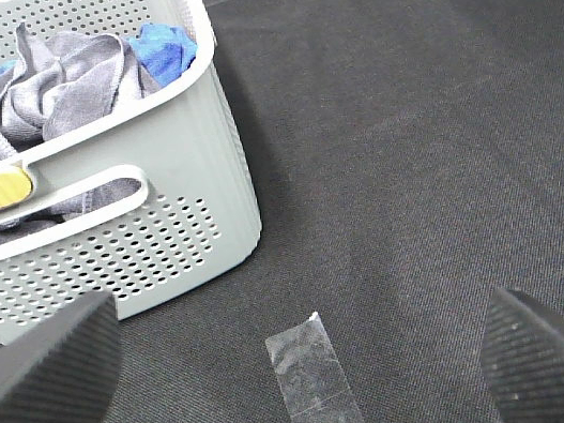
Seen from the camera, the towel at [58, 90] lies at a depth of 444 millimeters.
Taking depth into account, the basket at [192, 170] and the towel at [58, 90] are 179 millimeters apart.
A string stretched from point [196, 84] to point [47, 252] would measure 145 millimeters.
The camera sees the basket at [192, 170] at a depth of 342 millimeters.
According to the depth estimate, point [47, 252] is 342 millimeters from the camera.
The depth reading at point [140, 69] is 441 millimeters.
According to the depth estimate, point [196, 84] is 301 millimeters from the camera.
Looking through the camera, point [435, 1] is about 627 millimeters away.
